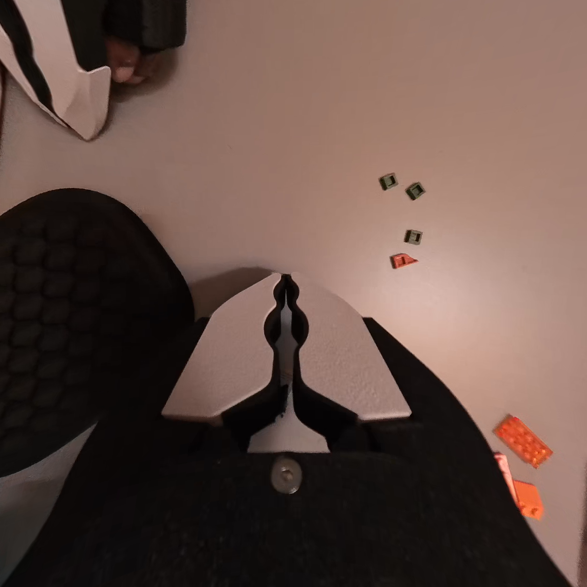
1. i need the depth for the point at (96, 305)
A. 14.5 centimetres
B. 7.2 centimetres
A
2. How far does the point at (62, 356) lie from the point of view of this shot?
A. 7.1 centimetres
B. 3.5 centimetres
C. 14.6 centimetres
C
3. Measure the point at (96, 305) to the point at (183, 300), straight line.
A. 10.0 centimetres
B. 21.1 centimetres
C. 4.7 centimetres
C
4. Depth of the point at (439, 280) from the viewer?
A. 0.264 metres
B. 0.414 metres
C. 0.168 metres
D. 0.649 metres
C
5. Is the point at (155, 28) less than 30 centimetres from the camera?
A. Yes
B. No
A
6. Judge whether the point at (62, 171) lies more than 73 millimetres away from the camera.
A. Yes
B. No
A
